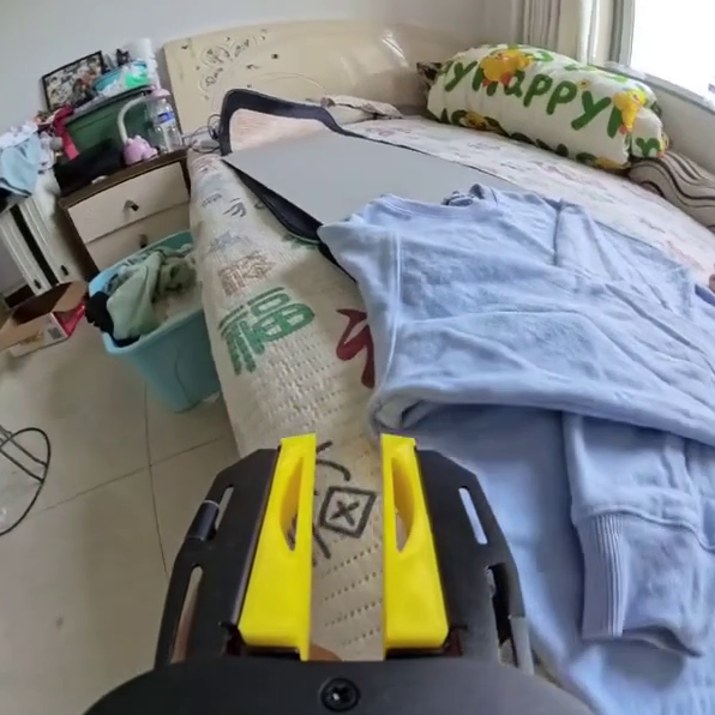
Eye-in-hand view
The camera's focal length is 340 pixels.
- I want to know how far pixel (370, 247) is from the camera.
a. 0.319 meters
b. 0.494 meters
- a.
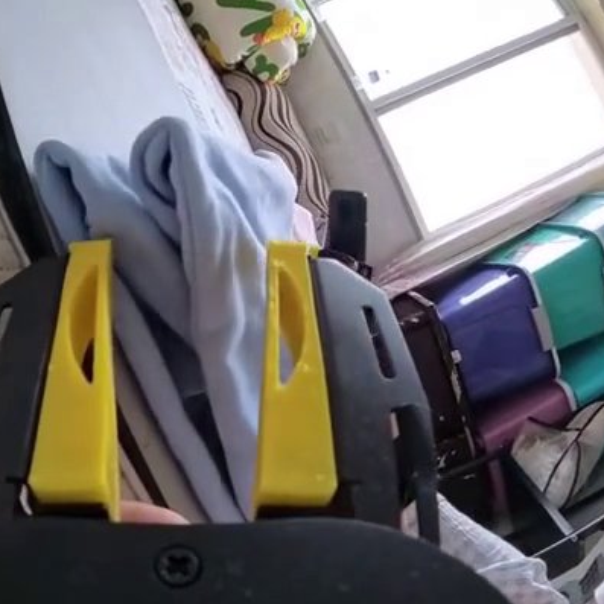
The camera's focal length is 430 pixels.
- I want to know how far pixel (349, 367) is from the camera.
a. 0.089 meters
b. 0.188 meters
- a.
